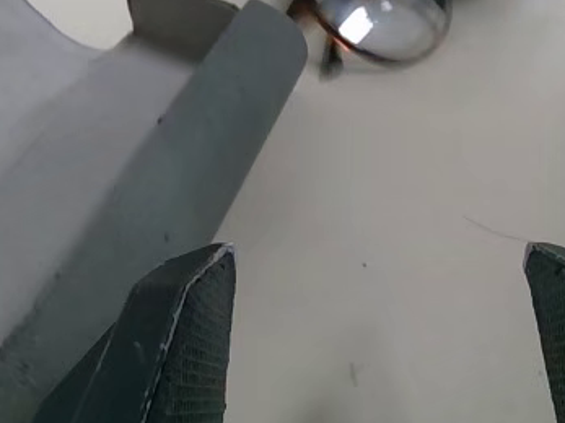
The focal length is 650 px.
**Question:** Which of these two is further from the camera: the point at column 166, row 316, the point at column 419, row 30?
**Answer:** the point at column 419, row 30

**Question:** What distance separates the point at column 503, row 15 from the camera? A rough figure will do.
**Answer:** around 22 cm

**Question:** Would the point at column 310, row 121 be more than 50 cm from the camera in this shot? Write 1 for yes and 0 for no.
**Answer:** 0

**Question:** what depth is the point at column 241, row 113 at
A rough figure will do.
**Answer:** around 16 cm

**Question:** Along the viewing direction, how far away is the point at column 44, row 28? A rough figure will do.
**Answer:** around 22 cm

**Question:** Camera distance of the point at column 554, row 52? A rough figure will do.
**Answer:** around 20 cm

